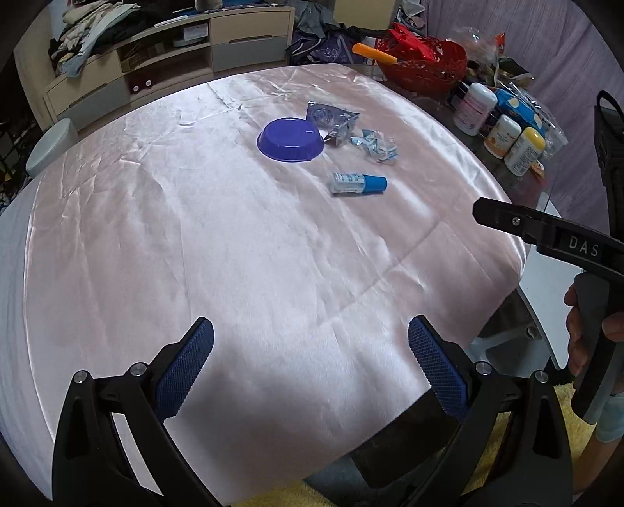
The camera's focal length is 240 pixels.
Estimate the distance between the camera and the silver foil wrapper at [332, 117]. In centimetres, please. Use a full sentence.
From the viewpoint of this photo, the silver foil wrapper at [332, 117] is 26.1 cm away.
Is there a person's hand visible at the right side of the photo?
Yes, there is.
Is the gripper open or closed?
The gripper is open.
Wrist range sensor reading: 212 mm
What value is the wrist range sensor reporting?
The wrist range sensor is reporting 212 mm.
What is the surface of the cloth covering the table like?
It is shiny and satiny, with creases and wrinkles.
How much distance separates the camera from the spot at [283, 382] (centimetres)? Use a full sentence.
The z-distance from the camera to the spot at [283, 382] is 14.5 cm.
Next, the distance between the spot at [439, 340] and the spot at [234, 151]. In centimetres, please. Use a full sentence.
The real-world distance between the spot at [439, 340] and the spot at [234, 151] is approximately 25.4 cm.
